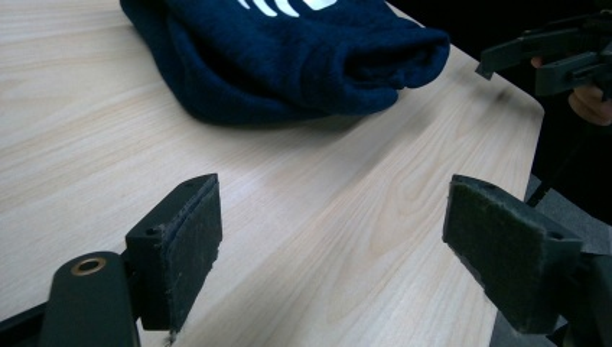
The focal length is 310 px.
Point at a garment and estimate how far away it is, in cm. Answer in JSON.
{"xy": [289, 60], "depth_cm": 16.6}
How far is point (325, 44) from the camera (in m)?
0.171
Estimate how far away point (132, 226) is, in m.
0.129
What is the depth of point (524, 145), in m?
0.294
